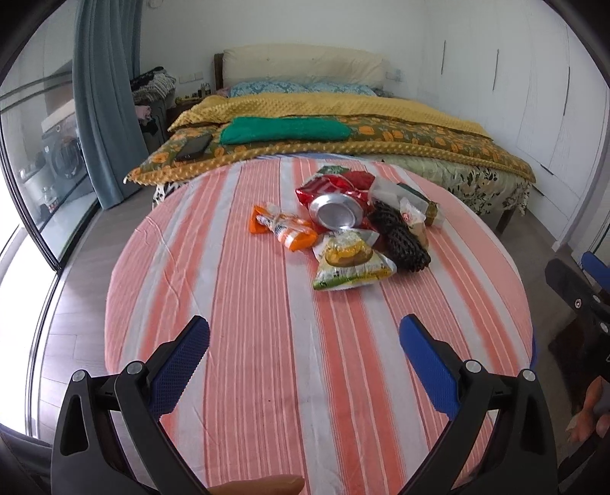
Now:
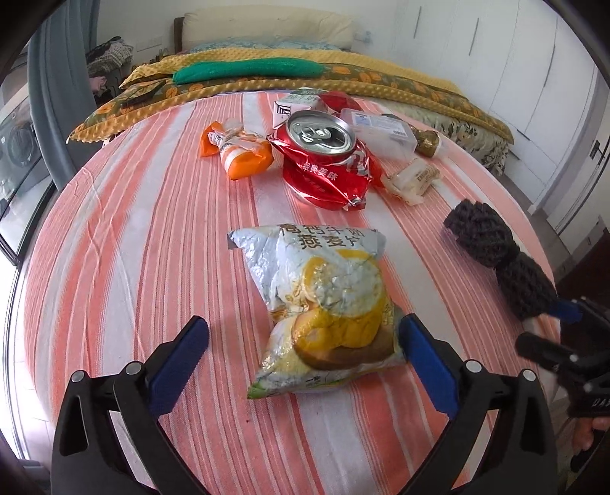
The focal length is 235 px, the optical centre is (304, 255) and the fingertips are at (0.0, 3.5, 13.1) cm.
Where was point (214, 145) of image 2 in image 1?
[263, 225]
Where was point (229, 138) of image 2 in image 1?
[277, 220]
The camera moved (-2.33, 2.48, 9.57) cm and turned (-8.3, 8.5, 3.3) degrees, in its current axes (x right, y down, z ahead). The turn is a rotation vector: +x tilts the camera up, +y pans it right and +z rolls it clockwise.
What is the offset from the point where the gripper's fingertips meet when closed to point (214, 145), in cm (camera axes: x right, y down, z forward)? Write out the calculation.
Same point in image 1: (263, 225)
Lens distortion: too large to triangulate
Depth by eye ≈ 20.0 cm
Right of the camera ≈ -8.8 cm
Down from the camera ≈ -10.8 cm
From the fingertips = (right, down, depth) - fingertips = (-8.8, -10.8, 20.0) - (0.0, 3.5, 13.1) = (-8.8, -14.3, 6.9) cm
If I closed now, would that point be between the fingertips? no
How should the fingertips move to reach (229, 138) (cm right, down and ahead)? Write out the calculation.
Same point in image 1: (277, 220)
Lens distortion: too large to triangulate
Depth by eye ≈ 18.6 cm
Right of the camera ≈ -6.8 cm
Down from the camera ≈ -10.6 cm
From the fingertips = (right, down, depth) - fingertips = (-6.8, -10.6, 18.6) - (0.0, 3.5, 13.1) = (-6.8, -14.1, 5.5) cm
If I closed now, would that point be between the fingertips? no
